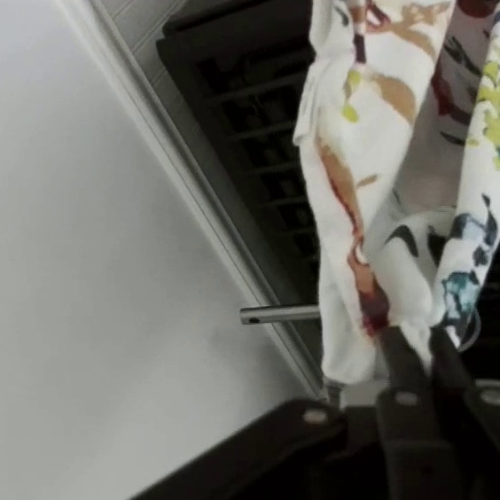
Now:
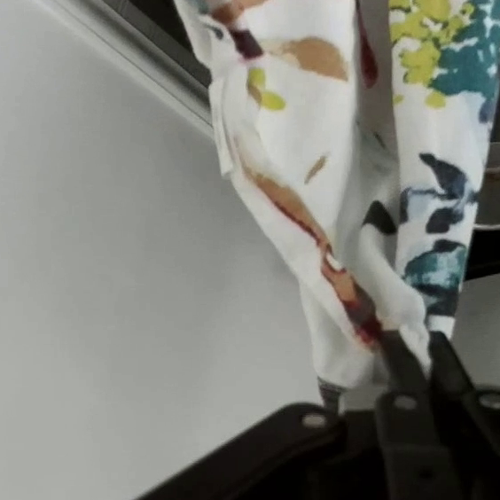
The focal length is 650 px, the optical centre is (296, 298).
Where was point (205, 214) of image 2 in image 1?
[168, 273]
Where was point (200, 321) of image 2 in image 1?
[136, 362]
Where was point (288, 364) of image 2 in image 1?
[198, 431]
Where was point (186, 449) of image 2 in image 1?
[88, 473]
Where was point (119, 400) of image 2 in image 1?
[45, 404]
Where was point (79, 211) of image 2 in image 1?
[67, 229]
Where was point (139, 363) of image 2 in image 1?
[73, 379]
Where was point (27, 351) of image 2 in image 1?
out of view
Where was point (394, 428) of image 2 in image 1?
on the gripper
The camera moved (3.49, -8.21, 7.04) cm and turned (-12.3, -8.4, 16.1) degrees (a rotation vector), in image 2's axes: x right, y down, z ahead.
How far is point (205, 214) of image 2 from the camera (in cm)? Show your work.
Match in image 1: (168, 273)
Lens distortion: small
Corrected for the turn = (168, 273) rotated by (12.3, 8.4, -16.1) degrees = (240, 157)
Disparity in y = 157 - 214 = -57 px
Pixels from centre = 157 - 298 = -141 px
Depth = (focal length · move down - pixels from centre · move ahead) / disparity = (650 · (-8.21) - (-141) · 7.04) / (-57) = (-5336.5 - (-992.64)) / (-57) = -4343.86 / (-57) = 76.2 cm
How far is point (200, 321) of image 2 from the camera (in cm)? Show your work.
Match in image 1: (136, 362)
Lens distortion: small
Corrected for the turn = (136, 362) rotated by (12.3, 8.4, -16.1) degrees = (238, 251)
Disparity in y = 251 - 321 = -70 px
Pixels from centre = 251 - 298 = -47 px
Depth = (focal length · move down - pixels from centre · move ahead) / disparity = (650 · (-8.21) - (-47) · 7.04) / (-70) = (-5336.5 - (-330.88)) / (-70) = -5005.62 / (-70) = 71.5 cm
